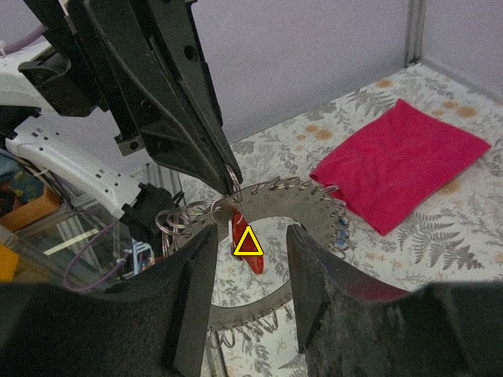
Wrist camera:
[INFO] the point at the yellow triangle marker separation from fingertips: 3.2 cm
